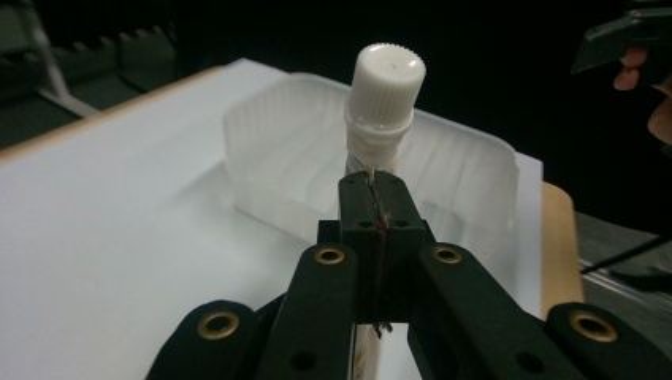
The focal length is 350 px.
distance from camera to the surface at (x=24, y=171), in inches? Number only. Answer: 13
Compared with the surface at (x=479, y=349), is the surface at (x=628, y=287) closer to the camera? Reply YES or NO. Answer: NO
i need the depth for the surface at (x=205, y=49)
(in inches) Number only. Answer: 51
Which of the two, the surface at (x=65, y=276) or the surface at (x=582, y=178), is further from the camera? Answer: surface at (x=582, y=178)
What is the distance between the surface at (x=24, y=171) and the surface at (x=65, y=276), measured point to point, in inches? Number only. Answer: 6
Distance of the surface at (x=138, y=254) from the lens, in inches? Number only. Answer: 11
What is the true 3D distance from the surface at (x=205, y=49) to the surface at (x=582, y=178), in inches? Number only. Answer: 52
